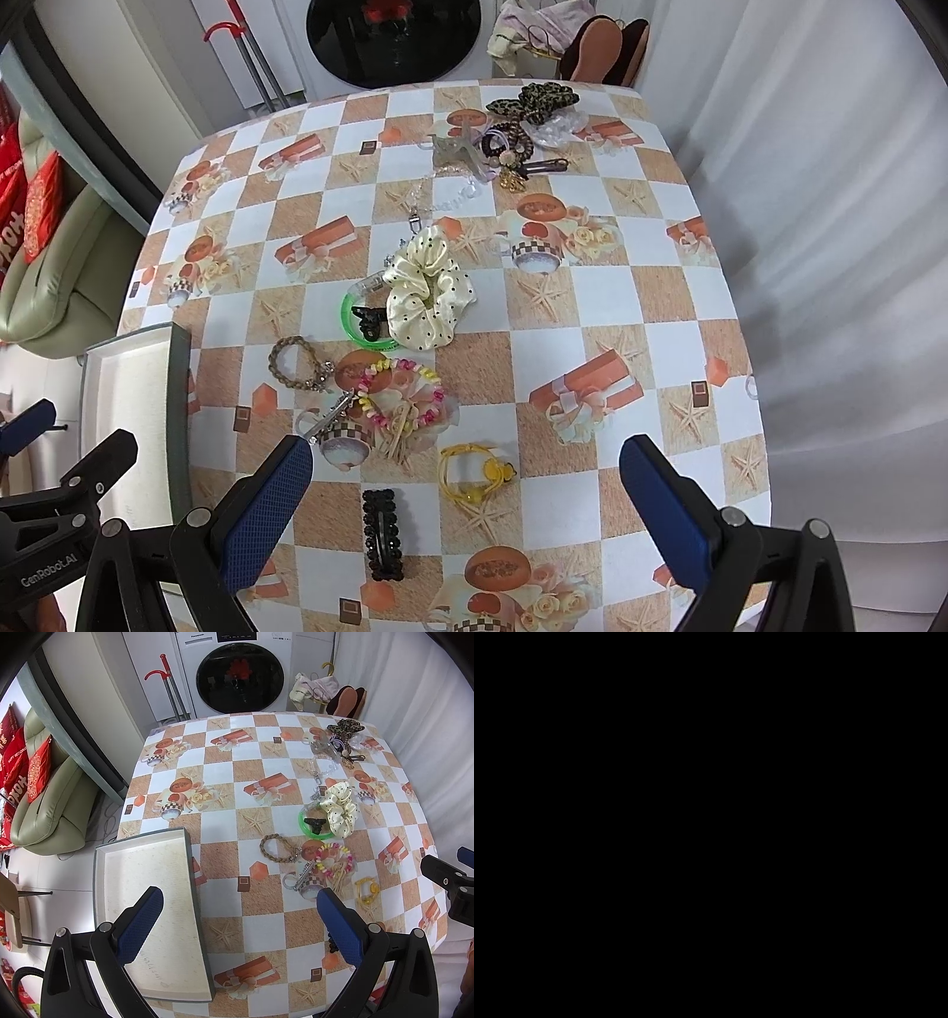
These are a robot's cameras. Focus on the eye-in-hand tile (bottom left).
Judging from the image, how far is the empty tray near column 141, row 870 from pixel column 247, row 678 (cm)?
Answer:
103.6 centimeters
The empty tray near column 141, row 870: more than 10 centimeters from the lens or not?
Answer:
yes
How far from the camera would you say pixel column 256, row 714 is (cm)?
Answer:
46.9 centimeters
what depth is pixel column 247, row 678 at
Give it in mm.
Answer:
778 millimeters
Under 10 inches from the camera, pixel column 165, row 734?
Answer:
no
